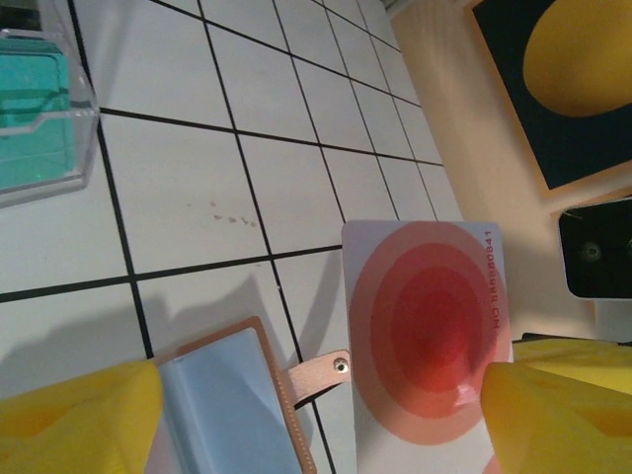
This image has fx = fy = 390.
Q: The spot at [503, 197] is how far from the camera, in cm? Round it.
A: 60 cm
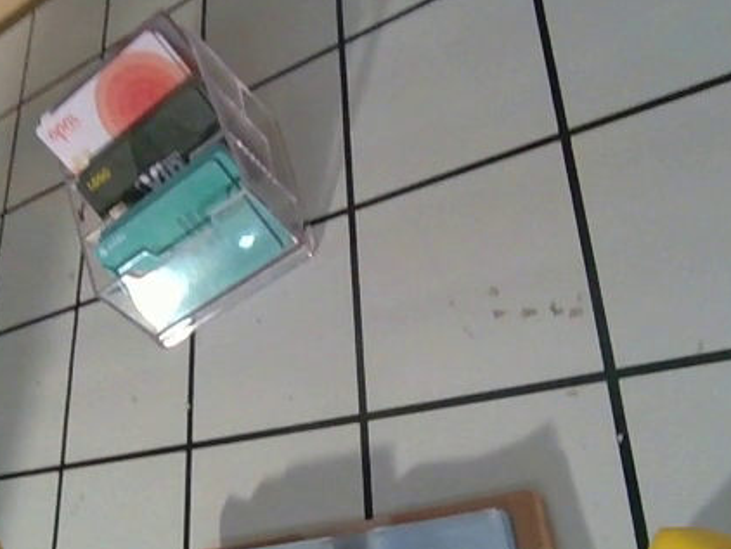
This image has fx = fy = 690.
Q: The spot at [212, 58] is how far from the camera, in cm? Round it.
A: 35 cm
